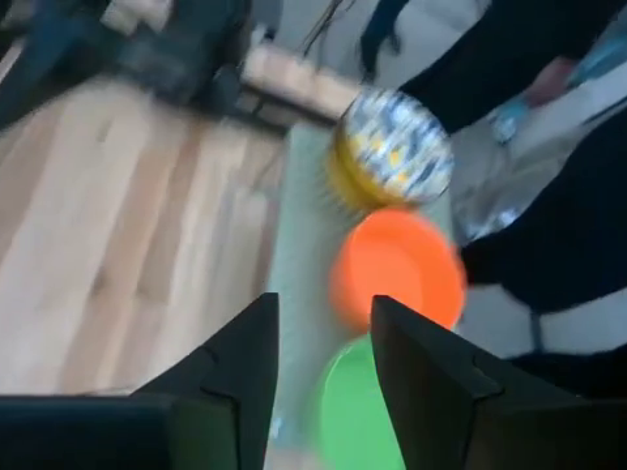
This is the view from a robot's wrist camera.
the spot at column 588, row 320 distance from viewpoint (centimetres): 180
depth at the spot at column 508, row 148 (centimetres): 237
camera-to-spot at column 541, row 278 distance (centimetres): 102
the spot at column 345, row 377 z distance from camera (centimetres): 35
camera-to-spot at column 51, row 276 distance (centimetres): 42
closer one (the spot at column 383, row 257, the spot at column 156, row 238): spot at column 383, row 257
